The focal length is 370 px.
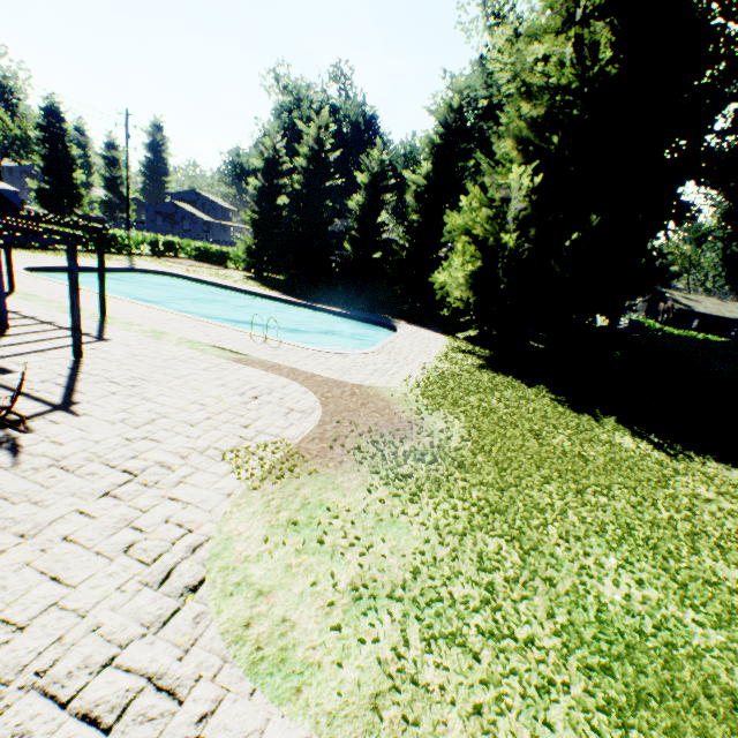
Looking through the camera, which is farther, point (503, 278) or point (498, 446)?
point (503, 278)

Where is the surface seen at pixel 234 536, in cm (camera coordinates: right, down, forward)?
(-185, 232, 509)

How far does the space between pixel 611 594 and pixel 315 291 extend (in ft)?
99.2

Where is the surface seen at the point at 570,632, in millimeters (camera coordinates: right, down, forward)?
(2467, 3230, 4523)

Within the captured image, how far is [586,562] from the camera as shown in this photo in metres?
5.88

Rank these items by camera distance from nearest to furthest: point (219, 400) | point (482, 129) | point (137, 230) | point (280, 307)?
point (219, 400)
point (280, 307)
point (482, 129)
point (137, 230)

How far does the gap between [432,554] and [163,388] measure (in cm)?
737

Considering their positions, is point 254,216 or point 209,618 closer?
point 209,618

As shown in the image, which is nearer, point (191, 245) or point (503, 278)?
point (503, 278)

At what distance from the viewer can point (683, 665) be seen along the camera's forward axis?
4383mm

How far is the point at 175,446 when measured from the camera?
22.4ft

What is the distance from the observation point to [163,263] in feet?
105

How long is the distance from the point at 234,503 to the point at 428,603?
315 centimetres

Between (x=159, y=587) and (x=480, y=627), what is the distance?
3.75 metres

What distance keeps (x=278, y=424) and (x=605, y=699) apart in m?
6.73

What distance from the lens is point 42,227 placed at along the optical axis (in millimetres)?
9094

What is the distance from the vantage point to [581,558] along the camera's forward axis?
593 centimetres

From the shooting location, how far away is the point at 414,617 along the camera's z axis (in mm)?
4410

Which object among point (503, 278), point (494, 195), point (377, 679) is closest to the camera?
point (377, 679)

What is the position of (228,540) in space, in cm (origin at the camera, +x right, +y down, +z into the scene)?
(-191, 233, 502)

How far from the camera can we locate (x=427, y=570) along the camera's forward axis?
5.14 meters

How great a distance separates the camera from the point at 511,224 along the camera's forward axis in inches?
658

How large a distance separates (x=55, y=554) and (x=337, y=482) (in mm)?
3897
